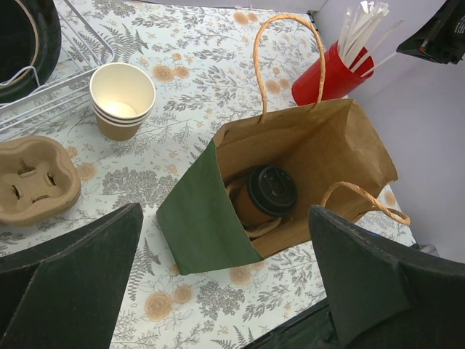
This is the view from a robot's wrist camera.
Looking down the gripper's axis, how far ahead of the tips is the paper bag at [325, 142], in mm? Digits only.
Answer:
210
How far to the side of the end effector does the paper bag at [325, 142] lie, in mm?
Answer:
right by 137
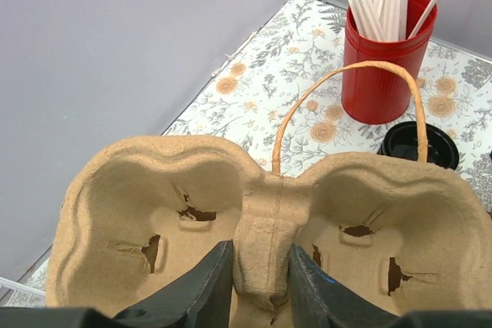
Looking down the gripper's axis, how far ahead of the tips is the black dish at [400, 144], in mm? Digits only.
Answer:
255
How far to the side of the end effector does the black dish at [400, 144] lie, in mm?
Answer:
right by 172
